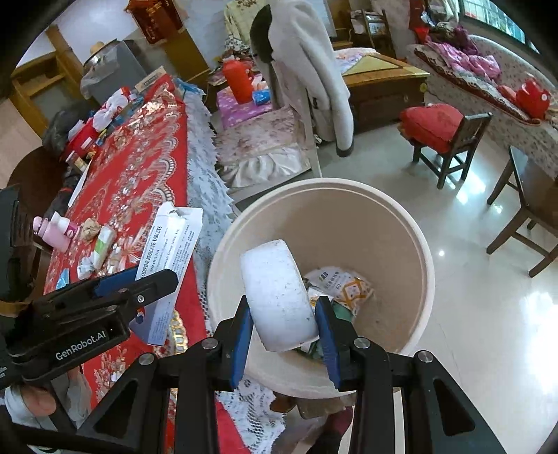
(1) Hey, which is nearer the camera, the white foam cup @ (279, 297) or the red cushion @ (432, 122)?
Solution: The white foam cup.
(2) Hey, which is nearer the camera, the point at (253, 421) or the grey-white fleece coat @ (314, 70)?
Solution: The point at (253, 421).
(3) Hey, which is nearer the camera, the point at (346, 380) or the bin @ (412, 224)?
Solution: The point at (346, 380).
